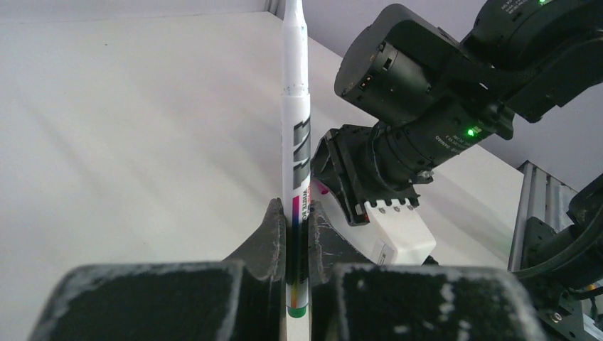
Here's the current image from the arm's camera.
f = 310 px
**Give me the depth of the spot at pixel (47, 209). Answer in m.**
0.255 m.

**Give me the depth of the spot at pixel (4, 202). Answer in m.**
0.248 m.

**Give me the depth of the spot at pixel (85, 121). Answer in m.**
0.334 m.

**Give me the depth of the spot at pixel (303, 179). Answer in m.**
0.110 m.

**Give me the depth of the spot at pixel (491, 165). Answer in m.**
0.576 m.

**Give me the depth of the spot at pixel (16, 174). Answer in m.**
0.268 m.

